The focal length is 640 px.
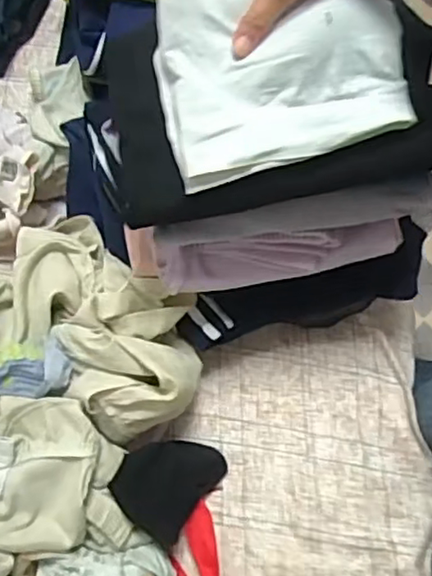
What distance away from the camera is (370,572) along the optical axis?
2.153ft

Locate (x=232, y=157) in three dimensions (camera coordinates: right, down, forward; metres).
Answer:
(0.011, -0.093, 0.449)

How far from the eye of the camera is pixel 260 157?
0.452 meters

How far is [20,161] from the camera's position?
2.014ft

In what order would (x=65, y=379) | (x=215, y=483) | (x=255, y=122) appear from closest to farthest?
(x=255, y=122) < (x=65, y=379) < (x=215, y=483)

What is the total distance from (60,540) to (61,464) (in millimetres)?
64

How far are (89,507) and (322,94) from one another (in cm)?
39.7

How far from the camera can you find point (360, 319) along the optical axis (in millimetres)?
726

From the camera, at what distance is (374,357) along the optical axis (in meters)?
0.721

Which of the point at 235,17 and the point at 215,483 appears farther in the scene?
the point at 215,483

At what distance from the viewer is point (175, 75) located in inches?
18.10

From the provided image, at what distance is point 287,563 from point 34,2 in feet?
2.278

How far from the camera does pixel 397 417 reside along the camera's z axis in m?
0.706

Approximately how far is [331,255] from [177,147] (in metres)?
0.184

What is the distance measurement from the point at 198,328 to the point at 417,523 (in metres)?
0.301

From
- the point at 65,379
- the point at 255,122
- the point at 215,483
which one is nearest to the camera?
the point at 255,122

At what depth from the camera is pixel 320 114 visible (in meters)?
0.458

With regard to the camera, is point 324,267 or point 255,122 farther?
point 324,267

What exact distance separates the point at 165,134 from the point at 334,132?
4.86 inches

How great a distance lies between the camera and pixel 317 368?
27.86 inches

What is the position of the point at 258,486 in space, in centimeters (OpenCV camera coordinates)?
(4.0, 19.7, 66.1)

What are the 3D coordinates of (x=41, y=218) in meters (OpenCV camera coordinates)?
(-0.193, -0.077, 0.682)

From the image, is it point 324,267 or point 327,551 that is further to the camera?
point 327,551
